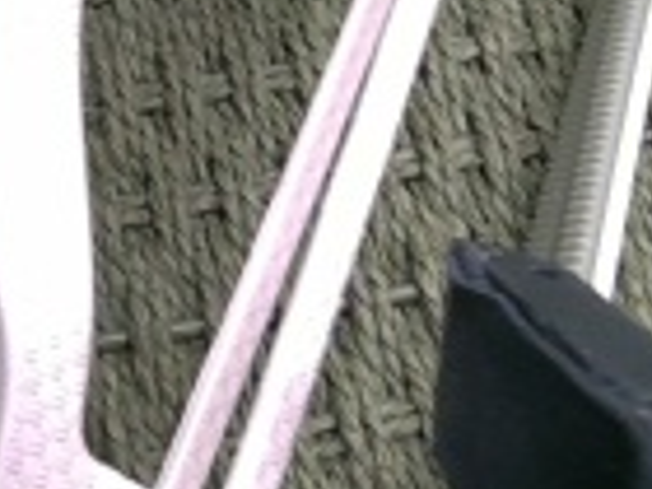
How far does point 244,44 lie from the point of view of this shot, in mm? 204mm
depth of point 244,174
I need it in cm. 19.5cm
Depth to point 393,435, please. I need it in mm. 183mm
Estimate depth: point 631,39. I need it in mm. 217mm
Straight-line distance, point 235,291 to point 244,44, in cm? 5.2cm
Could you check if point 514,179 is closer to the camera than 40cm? yes
